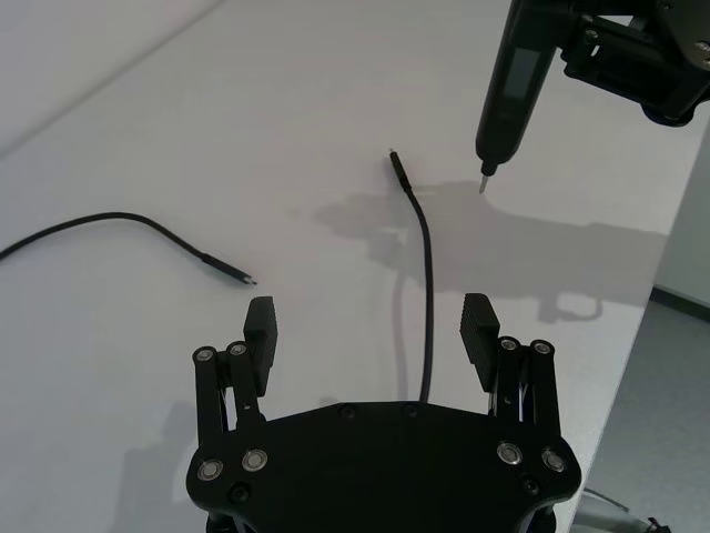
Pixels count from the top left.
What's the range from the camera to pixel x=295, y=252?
About 12.9 inches.
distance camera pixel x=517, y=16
It's roughly 6.9 inches from the lens.
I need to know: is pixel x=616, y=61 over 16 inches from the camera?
no
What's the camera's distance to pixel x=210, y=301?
11.9 inches, roughly.
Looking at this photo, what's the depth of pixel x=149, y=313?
Roughly 11.6 inches.
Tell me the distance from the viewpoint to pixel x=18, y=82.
14.2 inches.
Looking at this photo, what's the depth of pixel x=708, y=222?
About 41.2 inches from the camera.
